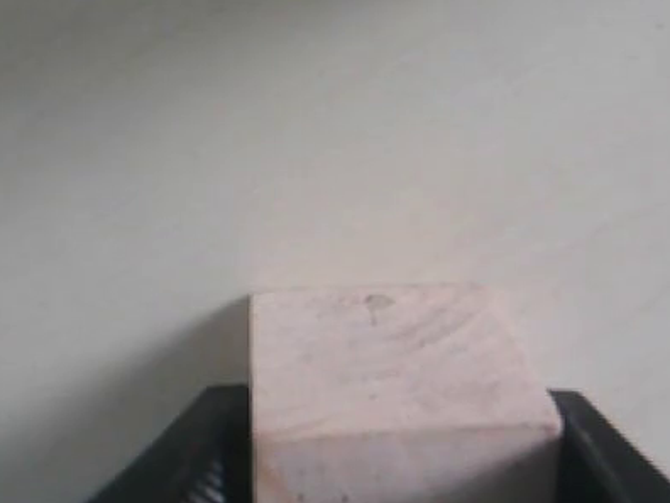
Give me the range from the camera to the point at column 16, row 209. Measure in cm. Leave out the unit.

12.3

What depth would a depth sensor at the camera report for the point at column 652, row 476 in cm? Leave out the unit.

9.1

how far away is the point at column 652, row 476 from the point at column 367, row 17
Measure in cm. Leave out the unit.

7.0

